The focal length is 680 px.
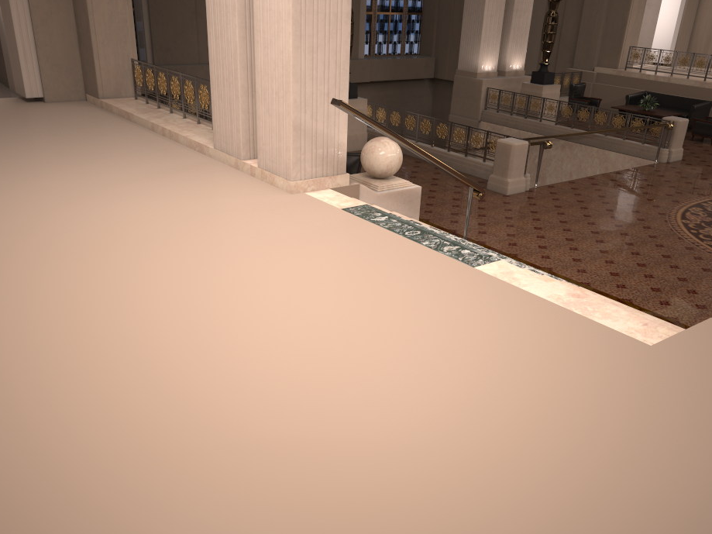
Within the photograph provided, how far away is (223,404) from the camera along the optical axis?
351 centimetres

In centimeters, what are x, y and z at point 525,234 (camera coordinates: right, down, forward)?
(231, -44, 936)

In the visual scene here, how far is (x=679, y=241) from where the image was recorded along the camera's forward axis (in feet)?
30.7

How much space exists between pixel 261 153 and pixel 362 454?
498cm

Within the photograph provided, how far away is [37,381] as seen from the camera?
3648mm

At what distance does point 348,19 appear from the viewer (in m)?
6.99

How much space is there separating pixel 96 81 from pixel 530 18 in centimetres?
1125

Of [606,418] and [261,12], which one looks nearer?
[606,418]

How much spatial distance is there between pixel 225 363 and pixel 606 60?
18861 millimetres

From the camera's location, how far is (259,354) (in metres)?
4.02

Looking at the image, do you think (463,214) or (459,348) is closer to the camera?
(459,348)

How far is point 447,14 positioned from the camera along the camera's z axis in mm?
24311

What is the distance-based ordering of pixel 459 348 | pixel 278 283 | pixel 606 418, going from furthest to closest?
pixel 278 283 → pixel 459 348 → pixel 606 418

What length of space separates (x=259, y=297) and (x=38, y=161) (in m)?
4.61

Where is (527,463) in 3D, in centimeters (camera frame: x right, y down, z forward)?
(81, 92, 314)

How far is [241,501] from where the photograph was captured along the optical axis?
283 cm

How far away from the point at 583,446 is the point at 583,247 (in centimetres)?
607

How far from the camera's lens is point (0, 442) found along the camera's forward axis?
124 inches

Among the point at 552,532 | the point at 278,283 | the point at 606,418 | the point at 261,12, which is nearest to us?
the point at 552,532

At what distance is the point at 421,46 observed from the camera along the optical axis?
2541cm

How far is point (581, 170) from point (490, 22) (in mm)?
4455

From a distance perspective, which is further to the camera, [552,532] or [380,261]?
[380,261]

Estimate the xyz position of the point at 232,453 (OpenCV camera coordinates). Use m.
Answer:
(-0.58, 0.87, 3.13)
